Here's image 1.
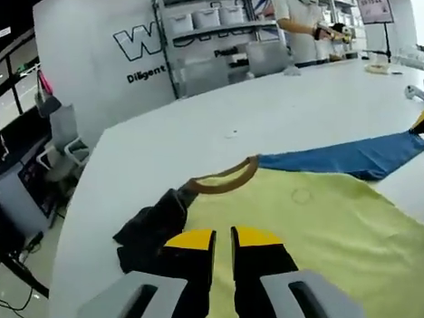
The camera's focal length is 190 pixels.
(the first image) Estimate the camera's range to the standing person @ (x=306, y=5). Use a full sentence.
The z-distance from the camera to the standing person @ (x=306, y=5) is 1030 mm.
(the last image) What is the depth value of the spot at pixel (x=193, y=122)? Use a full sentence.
From the lens, the spot at pixel (x=193, y=122) is about 653 mm away.
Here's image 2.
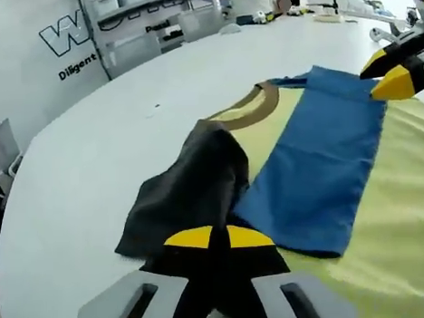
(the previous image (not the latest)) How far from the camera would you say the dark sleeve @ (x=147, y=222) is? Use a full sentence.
The estimated depth of the dark sleeve @ (x=147, y=222) from the camera is 256 mm.
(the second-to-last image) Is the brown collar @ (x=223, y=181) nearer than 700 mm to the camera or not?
yes
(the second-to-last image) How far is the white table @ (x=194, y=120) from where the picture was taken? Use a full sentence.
Relative to the camera, the white table @ (x=194, y=120) sits at a depth of 673 mm.
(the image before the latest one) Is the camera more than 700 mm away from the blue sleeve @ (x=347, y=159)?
no
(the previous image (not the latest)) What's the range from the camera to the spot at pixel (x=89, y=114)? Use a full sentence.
In camera coordinates, the spot at pixel (x=89, y=114) has a depth of 2157 mm.
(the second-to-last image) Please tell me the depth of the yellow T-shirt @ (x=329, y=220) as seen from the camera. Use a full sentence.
The picture puts the yellow T-shirt @ (x=329, y=220) at a depth of 213 mm.
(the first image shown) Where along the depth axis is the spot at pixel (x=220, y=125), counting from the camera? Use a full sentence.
Relative to the camera, the spot at pixel (x=220, y=125) sits at a depth of 574 mm.
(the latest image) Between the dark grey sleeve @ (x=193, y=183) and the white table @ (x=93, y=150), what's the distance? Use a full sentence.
The direct distance between the dark grey sleeve @ (x=193, y=183) and the white table @ (x=93, y=150) works out to 249 mm.
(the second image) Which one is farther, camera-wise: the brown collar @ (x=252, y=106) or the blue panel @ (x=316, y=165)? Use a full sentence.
Comparing the blue panel @ (x=316, y=165) and the brown collar @ (x=252, y=106), the more distant object is the brown collar.
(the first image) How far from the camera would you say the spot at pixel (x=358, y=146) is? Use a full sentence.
Relative to the camera, the spot at pixel (x=358, y=146) sits at a depth of 314 mm.
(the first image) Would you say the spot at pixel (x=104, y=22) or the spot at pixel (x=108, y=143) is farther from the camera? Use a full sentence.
Of the spot at pixel (x=104, y=22) and the spot at pixel (x=108, y=143), the more distant from the viewpoint is the spot at pixel (x=104, y=22).
